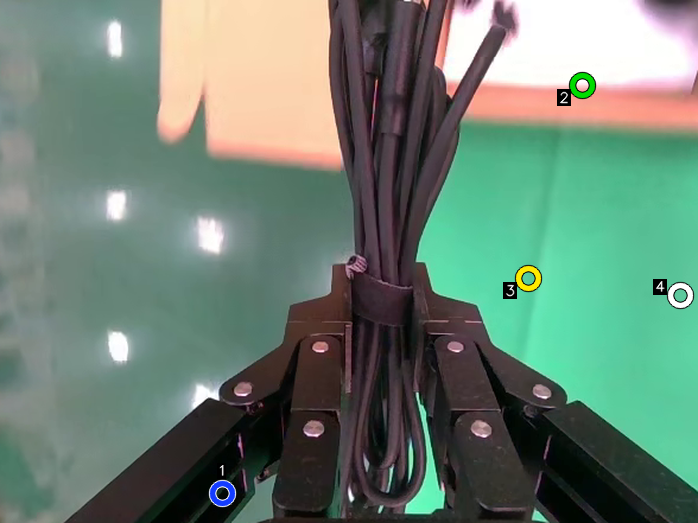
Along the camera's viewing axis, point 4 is 10.7 inches out.
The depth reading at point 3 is 12.7 inches.
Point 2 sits 11.2 inches from the camera.
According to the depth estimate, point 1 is 3.8 inches from the camera.
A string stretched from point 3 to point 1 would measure 10.5 inches.
